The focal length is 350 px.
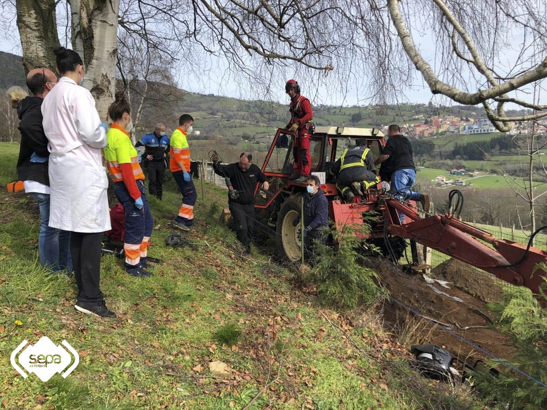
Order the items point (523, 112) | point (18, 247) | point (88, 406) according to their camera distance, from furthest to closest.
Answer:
1. point (18, 247)
2. point (523, 112)
3. point (88, 406)

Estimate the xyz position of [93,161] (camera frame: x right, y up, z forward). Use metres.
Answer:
(-1.42, 0.34, 2.76)

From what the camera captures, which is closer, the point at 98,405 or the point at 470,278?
the point at 98,405

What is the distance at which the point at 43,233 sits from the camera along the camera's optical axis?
3.13 m

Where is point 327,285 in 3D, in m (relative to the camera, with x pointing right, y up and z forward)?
(0.68, -1.02, 4.38)

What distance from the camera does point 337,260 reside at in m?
4.40

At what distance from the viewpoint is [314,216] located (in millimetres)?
5246

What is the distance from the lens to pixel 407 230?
447cm

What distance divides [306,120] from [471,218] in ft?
77.9

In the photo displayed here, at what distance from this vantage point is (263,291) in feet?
14.6

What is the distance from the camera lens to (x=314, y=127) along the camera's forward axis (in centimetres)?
586

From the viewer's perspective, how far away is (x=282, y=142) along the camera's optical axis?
628 centimetres

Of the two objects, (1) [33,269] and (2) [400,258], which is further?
(2) [400,258]

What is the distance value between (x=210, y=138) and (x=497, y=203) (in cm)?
2280

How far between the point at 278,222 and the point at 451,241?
9.73 ft

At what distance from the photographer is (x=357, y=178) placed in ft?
17.4

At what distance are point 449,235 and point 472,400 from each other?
163cm

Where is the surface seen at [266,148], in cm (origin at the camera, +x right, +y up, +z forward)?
(-15, 124, 766)

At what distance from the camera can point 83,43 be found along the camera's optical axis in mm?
3896

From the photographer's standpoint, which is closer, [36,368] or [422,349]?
[36,368]

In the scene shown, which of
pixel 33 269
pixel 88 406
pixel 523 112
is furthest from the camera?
pixel 33 269

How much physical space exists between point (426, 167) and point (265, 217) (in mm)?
27070

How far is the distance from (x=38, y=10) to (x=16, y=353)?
5.25 m
